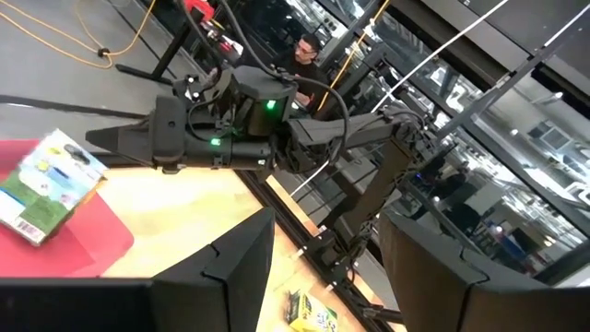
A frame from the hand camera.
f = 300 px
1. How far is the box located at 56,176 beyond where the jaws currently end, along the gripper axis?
About 22.8 centimeters.
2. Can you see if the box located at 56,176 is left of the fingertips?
Yes.
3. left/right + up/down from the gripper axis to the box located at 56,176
Left: 29.6 centimeters, down: 7.2 centimeters.
